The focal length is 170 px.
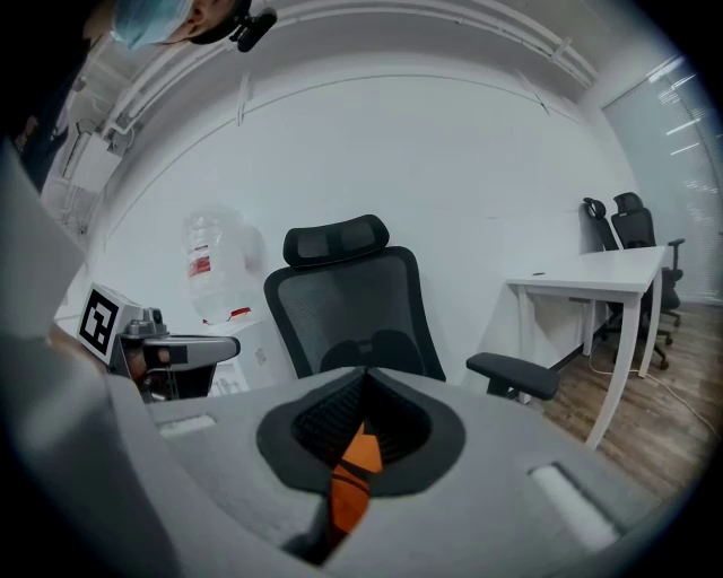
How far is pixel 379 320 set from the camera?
559 mm

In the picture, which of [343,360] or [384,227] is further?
[384,227]

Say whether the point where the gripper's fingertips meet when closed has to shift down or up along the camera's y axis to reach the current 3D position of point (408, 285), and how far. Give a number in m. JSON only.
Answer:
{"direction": "up", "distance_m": 0.052}

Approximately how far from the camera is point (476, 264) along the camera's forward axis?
2.365 feet

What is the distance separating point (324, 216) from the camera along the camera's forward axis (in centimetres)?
72.7

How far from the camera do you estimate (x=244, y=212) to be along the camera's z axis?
28.91 inches

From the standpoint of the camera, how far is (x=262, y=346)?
0.61 m

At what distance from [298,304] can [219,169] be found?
3.325 feet

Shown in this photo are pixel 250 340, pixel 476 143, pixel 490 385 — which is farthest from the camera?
pixel 476 143

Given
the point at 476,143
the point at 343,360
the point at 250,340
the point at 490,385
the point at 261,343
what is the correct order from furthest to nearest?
the point at 476,143 > the point at 261,343 > the point at 250,340 > the point at 343,360 > the point at 490,385

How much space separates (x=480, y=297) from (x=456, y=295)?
0.13 meters

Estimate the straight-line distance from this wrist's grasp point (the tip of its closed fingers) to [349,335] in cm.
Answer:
44.0

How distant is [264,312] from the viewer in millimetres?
710

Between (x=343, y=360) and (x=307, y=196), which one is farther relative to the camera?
(x=307, y=196)

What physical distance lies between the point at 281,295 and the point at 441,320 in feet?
2.18

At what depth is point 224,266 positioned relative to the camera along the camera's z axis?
1.813 feet

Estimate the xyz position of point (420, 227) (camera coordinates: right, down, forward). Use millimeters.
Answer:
(253, -255, 721)

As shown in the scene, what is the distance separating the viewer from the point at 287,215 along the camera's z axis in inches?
28.75

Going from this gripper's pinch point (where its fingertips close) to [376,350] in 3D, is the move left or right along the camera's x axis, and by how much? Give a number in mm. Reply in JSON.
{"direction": "right", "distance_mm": 48}

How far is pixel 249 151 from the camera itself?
72.2 centimetres

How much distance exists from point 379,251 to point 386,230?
3.14 inches

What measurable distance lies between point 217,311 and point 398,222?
0.83m

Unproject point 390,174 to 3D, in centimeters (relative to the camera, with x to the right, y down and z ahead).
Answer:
(12.3, -51.6, 71.5)

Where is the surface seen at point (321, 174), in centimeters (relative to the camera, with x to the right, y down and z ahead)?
(-20.2, -52.5, 72.1)

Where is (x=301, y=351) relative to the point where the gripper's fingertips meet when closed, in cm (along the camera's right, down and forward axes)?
(-18.8, 15.5, 38.9)

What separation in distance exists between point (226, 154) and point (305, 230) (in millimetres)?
880

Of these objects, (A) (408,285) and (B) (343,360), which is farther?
(A) (408,285)
